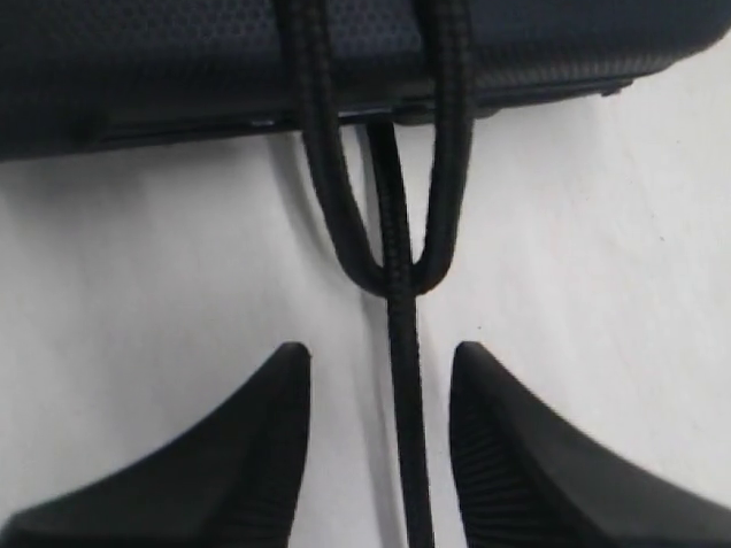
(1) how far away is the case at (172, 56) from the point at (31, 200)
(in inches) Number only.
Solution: 2.8
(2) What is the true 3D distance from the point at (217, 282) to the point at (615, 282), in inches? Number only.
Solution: 4.3
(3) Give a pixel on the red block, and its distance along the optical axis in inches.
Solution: red block not found
